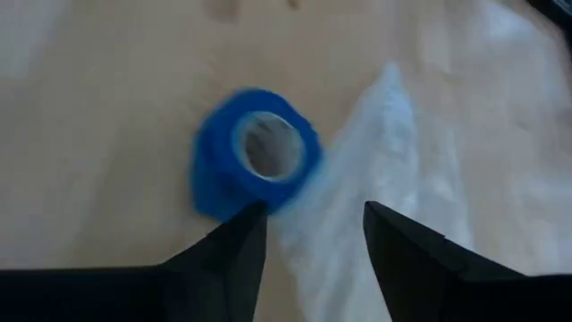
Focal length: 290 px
Please tell me the depth of the spot at pixel [423, 286] as seen from the camera.
a) 5.7 in b) 0.6 in c) 1.2 in d) 2.7 in
d) 2.7 in
Depth reading at the spot at pixel [230, 143]?
a) 4.6 in b) 9.0 in
a) 4.6 in
depth of the spot at pixel [263, 226]
a) 3.6 in b) 6.4 in
a) 3.6 in
What's the depth to the spot at pixel [105, 212]?
a) 10.5 in b) 5.3 in
b) 5.3 in
